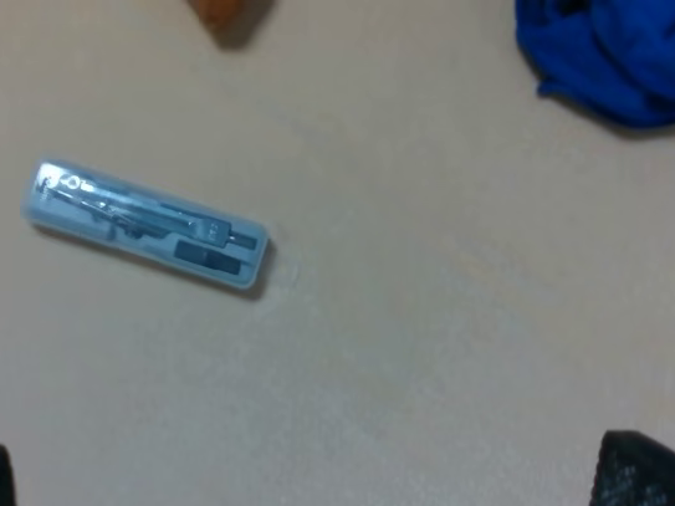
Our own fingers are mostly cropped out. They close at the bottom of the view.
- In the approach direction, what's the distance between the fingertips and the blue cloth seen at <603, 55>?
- roughly 0.315 m
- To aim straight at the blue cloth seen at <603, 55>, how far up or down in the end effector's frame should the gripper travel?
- up: 0.037 m
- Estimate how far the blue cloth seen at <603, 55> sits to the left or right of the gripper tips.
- right: 0.176 m
